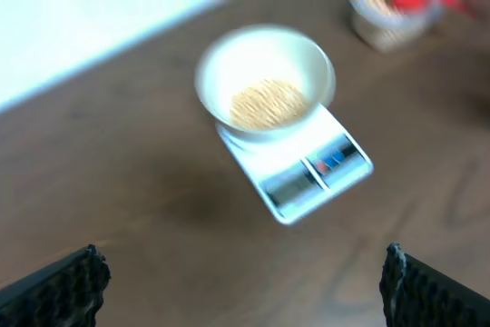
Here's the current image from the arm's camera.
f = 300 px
The remaining forward travel before the fingers are even with the scale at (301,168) is 286 millimetres.
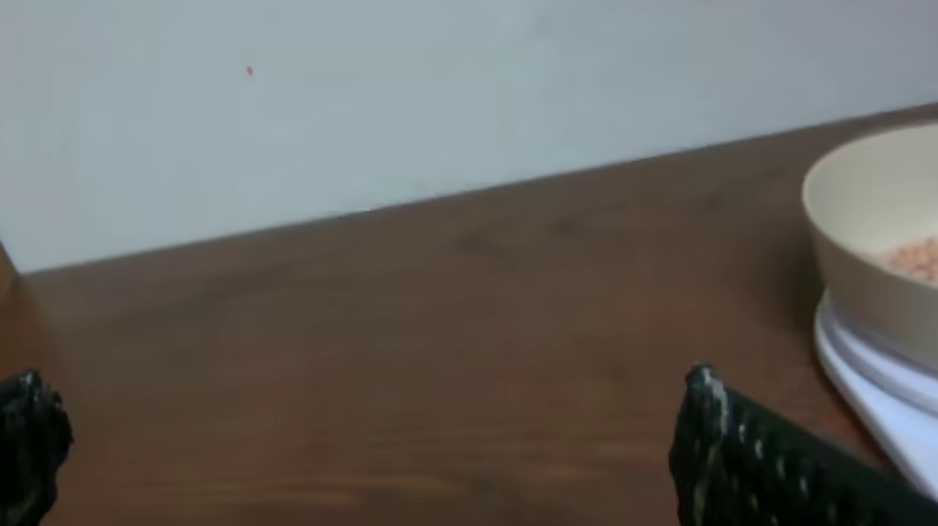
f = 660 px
The remaining forward travel before the fingers are even with the bowl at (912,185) is 259 millimetres.
